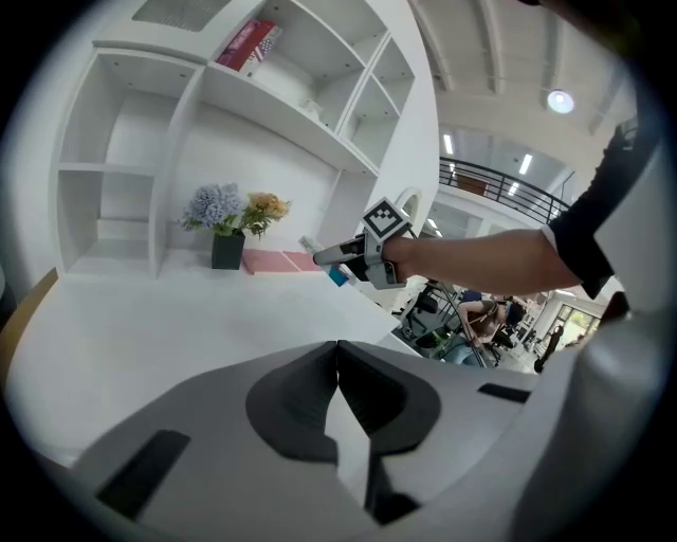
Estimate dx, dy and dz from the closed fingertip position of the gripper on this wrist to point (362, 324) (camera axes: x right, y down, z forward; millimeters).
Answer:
(75, 134, 380)

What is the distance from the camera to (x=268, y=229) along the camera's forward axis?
68.0 centimetres

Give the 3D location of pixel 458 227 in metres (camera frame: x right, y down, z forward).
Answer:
(3.997, -1.283, 4.397)

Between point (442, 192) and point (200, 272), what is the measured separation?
15.898 feet

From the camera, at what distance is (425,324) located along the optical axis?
2286mm

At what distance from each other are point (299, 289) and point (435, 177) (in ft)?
7.620

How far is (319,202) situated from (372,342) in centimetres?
70.0

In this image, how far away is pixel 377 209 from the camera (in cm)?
26.9

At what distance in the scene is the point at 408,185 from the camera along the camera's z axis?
1380mm

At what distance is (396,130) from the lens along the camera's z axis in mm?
578

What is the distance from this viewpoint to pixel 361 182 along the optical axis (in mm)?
712

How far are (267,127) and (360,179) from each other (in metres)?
0.467

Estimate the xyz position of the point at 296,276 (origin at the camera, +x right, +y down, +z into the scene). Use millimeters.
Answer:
(-158, 42, 622)

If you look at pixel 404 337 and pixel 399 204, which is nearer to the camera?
pixel 399 204

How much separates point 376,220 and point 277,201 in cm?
32.4

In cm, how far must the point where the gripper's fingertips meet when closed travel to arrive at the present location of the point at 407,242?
21.6

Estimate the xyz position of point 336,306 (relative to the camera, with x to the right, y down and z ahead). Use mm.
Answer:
(2, 138, 535)

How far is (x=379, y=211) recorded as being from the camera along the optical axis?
0.267m

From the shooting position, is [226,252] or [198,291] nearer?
[198,291]

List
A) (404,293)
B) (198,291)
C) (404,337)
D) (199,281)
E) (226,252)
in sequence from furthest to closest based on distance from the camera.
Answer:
1. (404,337)
2. (404,293)
3. (226,252)
4. (199,281)
5. (198,291)

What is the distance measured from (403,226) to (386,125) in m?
0.708

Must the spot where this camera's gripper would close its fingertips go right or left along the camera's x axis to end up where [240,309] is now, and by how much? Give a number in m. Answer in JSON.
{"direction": "left", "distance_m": 0.239}

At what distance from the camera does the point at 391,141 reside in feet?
1.960

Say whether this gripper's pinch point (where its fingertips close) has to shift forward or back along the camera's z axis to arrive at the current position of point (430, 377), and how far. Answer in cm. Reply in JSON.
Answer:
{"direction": "back", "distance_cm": 5.6}

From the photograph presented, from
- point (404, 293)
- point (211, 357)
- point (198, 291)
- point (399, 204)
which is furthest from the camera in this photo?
point (399, 204)

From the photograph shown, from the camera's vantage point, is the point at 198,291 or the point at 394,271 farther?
the point at 198,291

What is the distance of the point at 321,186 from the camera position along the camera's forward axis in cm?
76.1
